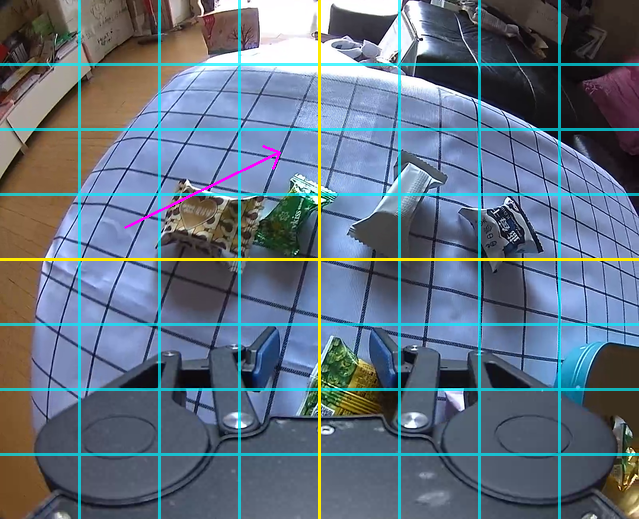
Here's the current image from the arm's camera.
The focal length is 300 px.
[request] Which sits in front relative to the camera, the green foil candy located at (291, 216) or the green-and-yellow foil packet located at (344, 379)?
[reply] The green-and-yellow foil packet.
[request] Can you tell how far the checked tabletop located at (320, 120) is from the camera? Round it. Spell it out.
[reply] Twenty-two centimetres.
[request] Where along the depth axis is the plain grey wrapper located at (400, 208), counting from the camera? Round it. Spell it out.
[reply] Eighteen centimetres.
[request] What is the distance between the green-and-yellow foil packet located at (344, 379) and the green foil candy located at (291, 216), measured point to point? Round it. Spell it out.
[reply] Ten centimetres.
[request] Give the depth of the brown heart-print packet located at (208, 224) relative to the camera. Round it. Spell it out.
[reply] Sixteen centimetres.
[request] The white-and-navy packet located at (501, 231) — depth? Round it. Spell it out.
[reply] Eighteen centimetres.
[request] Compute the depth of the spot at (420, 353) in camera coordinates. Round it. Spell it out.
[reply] Nine centimetres.
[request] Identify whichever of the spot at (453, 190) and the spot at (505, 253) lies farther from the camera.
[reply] The spot at (453, 190).
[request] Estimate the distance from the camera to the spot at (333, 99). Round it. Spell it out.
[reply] Twenty-three centimetres.
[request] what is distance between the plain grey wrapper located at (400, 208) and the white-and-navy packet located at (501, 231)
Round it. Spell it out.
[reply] Seven centimetres.
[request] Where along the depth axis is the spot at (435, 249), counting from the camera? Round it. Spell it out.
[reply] Nineteen centimetres.
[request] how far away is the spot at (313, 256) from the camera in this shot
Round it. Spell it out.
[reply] Eighteen centimetres.
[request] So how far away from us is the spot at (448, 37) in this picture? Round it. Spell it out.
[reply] Ninety-one centimetres.
